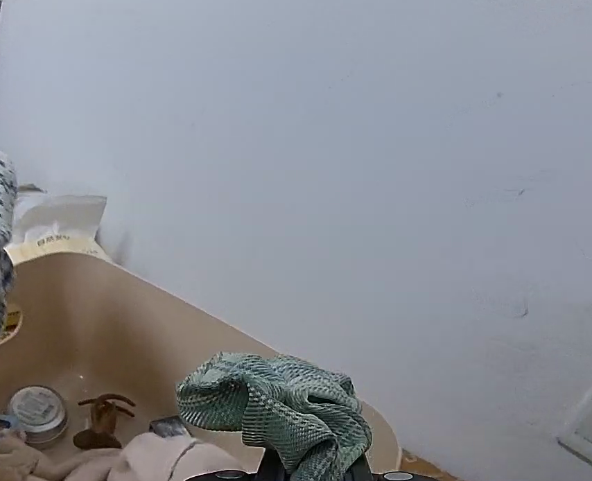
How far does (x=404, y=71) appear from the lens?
381 mm

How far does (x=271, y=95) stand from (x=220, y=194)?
4.15 inches

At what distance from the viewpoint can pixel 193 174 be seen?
484 mm

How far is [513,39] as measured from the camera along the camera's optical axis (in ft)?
1.11

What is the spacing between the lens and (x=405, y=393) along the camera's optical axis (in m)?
0.44

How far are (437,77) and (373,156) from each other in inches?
3.26

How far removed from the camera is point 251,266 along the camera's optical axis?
47.7 centimetres

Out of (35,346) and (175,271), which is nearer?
(35,346)

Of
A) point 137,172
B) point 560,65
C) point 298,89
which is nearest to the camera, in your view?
point 560,65

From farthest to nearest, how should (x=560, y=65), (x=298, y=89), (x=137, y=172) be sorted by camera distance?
(x=137, y=172) > (x=298, y=89) > (x=560, y=65)

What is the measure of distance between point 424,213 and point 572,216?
11.9cm

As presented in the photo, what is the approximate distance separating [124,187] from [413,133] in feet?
1.00

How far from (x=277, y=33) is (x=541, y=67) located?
0.21 metres

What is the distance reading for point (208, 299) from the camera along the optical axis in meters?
0.51

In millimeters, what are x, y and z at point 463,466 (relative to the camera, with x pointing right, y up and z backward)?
(158, -207, -426)

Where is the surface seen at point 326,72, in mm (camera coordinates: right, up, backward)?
(24, 139, -407)

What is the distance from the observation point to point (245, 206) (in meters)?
0.47

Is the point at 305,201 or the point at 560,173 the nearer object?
the point at 560,173

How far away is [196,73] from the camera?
18.02 inches

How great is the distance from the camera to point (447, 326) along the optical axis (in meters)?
0.41

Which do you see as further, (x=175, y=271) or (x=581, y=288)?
(x=175, y=271)

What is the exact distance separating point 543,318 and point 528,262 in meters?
0.05

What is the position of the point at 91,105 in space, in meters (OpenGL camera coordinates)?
(-0.223, 0.155, -0.522)
